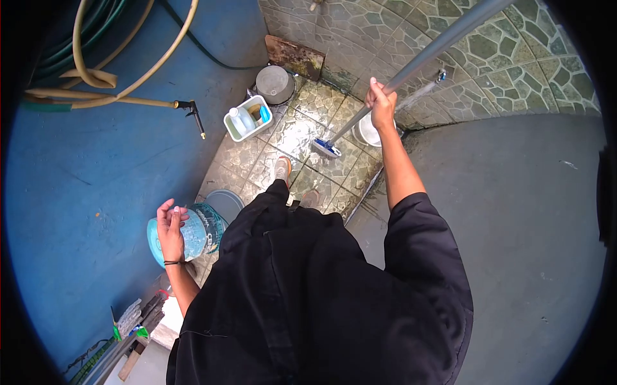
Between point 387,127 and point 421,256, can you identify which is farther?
point 387,127

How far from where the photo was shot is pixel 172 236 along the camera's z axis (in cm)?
32.2

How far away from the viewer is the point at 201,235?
928 millimetres

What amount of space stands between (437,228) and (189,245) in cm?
100.6

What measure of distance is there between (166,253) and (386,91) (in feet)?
1.841

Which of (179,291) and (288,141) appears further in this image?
(288,141)

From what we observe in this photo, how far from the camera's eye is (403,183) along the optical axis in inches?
14.66

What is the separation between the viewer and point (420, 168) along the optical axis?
35.62 inches

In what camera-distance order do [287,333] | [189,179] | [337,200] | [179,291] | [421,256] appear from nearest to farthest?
[287,333] → [421,256] → [179,291] → [189,179] → [337,200]

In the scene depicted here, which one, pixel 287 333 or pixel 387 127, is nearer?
pixel 287 333

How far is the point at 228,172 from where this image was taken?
136.7cm

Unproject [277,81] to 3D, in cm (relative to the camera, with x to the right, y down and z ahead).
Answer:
(-18.6, -69.0, 103.5)

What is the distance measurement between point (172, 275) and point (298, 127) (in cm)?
119.2

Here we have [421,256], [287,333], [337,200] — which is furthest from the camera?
[337,200]

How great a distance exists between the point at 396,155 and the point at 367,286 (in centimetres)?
27.6

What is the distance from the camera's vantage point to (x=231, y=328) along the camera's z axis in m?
0.178

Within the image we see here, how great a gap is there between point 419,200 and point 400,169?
0.244 ft

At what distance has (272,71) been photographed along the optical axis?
1.025 meters

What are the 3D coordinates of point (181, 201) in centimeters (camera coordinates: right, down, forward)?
(-88.6, 3.7, 118.3)

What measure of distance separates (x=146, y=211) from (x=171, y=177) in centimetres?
24.0

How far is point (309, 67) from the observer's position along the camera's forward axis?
1.043 m

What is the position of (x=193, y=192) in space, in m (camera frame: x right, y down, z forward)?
(-0.868, -0.030, 1.325)

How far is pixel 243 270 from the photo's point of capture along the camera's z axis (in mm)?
282
